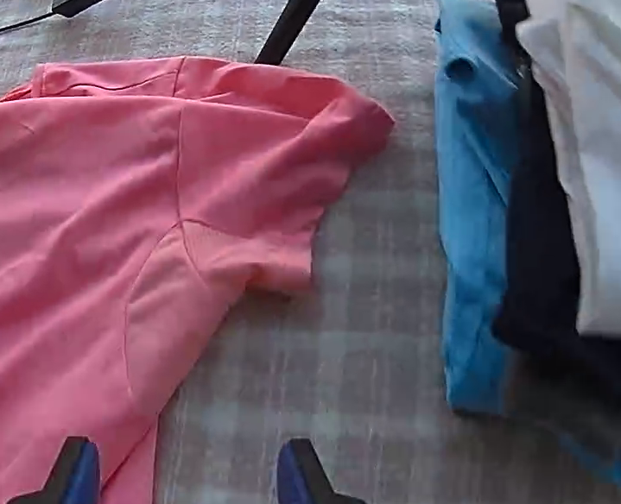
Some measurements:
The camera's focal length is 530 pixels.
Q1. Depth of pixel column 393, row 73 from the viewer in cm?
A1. 34.3 cm

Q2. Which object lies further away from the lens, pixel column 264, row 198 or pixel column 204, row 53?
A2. pixel column 204, row 53

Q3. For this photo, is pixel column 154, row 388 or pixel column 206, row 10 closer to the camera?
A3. pixel column 154, row 388

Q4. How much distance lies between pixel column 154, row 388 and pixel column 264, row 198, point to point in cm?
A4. 11.9 cm

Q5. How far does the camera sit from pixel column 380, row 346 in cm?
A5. 26.5 cm

